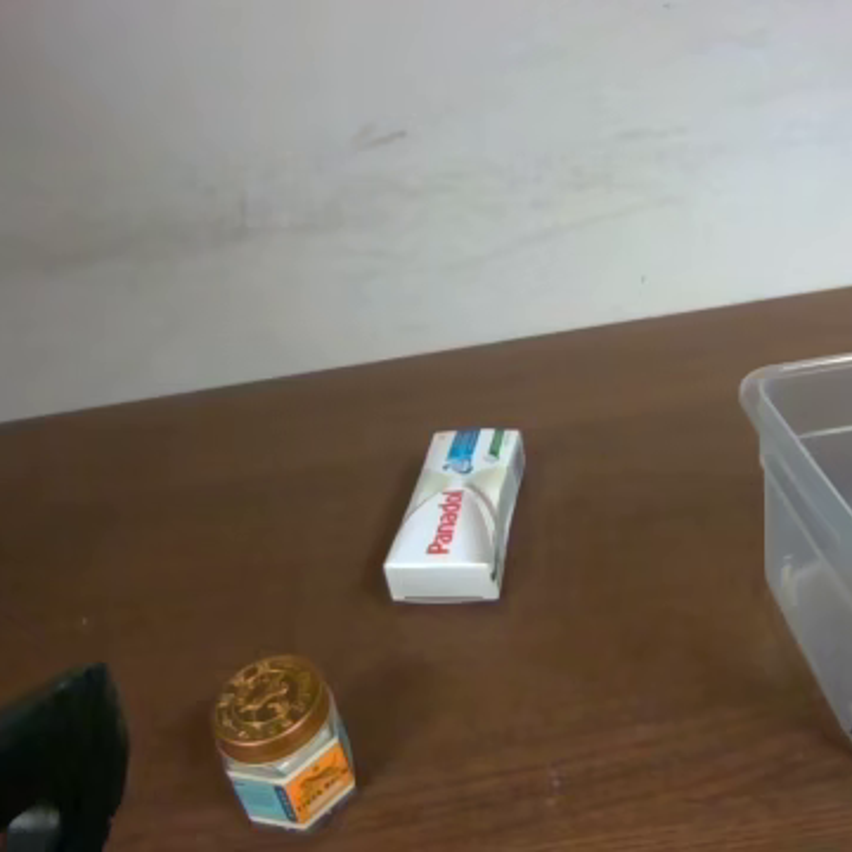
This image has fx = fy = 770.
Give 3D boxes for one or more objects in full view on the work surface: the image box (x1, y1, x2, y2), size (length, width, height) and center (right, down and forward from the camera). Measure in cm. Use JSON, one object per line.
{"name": "small jar with gold lid", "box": [213, 656, 355, 831], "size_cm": [3.8, 3.5, 5.3], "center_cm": [-4.6, 11.6, 27.4]}

